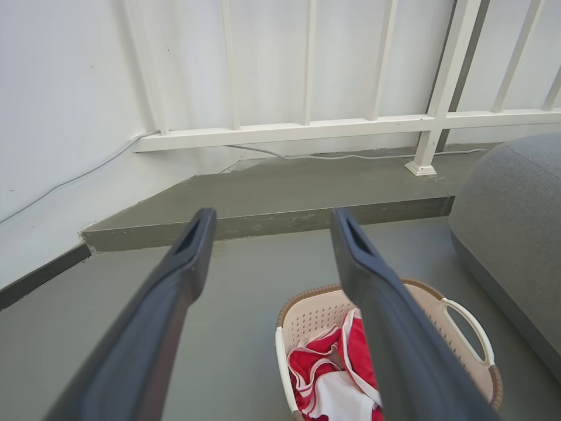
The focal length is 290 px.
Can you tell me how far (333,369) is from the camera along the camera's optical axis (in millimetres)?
485

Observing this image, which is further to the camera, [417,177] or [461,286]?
[417,177]

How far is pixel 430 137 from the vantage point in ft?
2.870

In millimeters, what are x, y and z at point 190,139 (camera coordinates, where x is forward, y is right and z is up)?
(743, -240, 191)

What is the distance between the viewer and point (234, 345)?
1.827ft

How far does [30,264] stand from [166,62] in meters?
0.598

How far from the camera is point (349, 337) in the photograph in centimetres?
48.4

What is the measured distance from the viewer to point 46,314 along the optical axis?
594 millimetres

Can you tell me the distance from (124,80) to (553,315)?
3.104 feet

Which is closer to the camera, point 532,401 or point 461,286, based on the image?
point 532,401

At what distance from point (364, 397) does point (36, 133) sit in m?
0.765

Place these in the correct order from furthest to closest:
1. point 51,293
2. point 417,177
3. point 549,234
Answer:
1. point 417,177
2. point 51,293
3. point 549,234

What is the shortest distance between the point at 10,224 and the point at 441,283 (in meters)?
0.961

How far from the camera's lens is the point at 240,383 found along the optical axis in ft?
1.650

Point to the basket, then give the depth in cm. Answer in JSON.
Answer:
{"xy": [314, 309], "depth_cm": 50.2}

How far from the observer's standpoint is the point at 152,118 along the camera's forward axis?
0.728 m

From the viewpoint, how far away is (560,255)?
17.24 inches

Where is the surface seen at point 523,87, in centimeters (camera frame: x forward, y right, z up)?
(89.5, 76.5, 38.7)

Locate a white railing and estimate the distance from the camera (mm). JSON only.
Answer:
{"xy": [357, 122], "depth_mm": 806}
